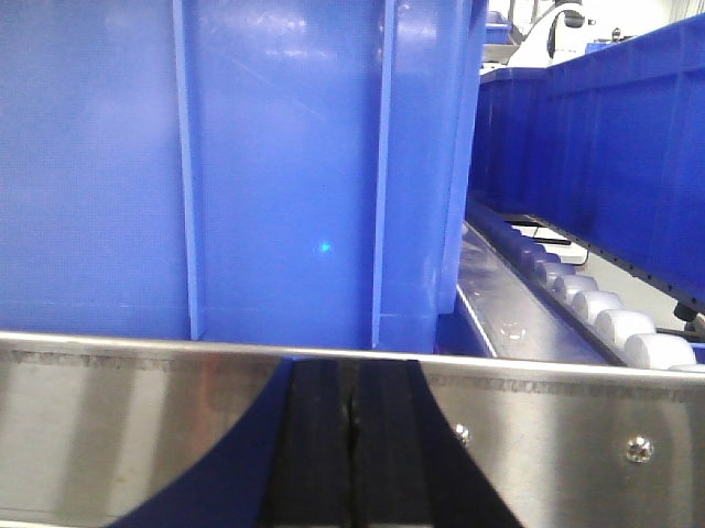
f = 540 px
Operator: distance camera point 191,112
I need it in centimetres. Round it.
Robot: Its depth is about 20 centimetres.
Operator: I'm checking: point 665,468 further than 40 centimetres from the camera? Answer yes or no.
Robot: no
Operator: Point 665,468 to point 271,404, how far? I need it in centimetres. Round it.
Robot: I get 18 centimetres.
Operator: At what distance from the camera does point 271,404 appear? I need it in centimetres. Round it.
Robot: It's 9 centimetres away.
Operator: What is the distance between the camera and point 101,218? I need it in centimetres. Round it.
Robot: Point 101,218 sits about 21 centimetres away.
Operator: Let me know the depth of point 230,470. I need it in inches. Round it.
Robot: 3 inches.
